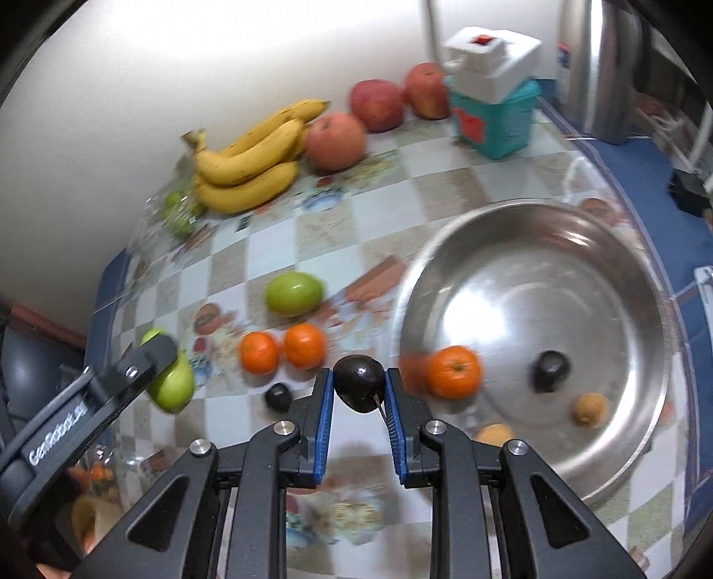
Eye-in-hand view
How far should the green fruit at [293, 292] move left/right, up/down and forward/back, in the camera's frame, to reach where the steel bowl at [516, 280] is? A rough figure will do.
0.18 m right, then 0.01 m up, then 0.03 m back
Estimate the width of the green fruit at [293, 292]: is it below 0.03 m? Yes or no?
No
